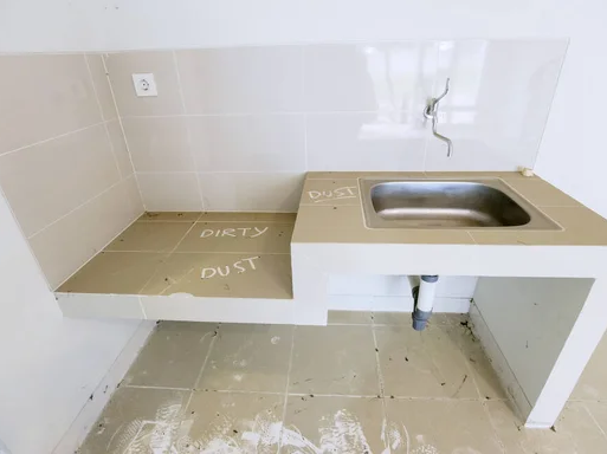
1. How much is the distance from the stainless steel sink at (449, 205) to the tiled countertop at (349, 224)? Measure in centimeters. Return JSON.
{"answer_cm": 45.8}
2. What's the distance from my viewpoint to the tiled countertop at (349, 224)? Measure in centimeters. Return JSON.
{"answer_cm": 99.5}
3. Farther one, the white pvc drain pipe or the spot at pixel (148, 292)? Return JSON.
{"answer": "white pvc drain pipe"}
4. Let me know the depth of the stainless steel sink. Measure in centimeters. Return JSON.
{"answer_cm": 127.2}
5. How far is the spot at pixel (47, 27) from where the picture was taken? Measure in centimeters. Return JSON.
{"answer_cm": 103.6}
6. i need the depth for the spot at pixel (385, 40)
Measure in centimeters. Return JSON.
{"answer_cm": 114.6}
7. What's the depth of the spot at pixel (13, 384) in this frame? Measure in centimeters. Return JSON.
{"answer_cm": 95.2}
